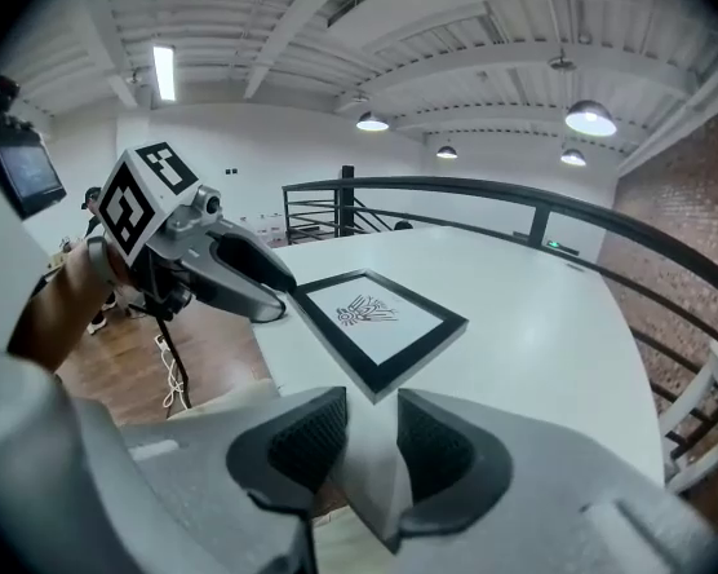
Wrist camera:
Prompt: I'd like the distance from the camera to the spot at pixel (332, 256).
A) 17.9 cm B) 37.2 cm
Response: B

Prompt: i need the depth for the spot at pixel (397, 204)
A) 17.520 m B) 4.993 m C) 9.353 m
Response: B

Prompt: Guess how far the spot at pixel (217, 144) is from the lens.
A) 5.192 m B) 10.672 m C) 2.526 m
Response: C

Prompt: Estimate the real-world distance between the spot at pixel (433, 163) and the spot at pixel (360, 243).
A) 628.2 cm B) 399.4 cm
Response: A

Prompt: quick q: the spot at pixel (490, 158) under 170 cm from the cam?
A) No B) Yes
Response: A

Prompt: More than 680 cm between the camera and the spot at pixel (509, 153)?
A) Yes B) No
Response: B

